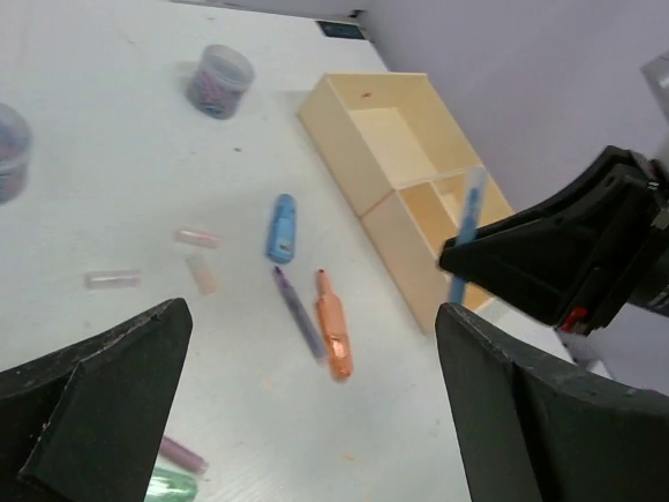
Of pixel (128, 147) and pixel (419, 6), is the latter farther from the camera? True or false? Answer: True
Depth to pixel (173, 204), please. Measure in mm. Answer: ~431 millimetres
Need depth of pixel (167, 0) from the camera. Measure in mm. Answer: ~563 millimetres
What's the as-the-crow-flies distance from pixel (419, 6) to pixel (579, 214)? Measure in mm. Answer: ~672 millimetres
Does the gap between the lens and pixel (503, 404) exceed 60 millimetres? True or false? Answer: True
depth of pixel (200, 141)
Measure in mm. Answer: ~484 millimetres
How far is pixel (167, 0) to pixel (128, 147)? Measure in mm. Answer: ~251 millimetres
Where along the depth axis is pixel (579, 214), counting from the camera? Measure in mm. Answer: ~250 millimetres
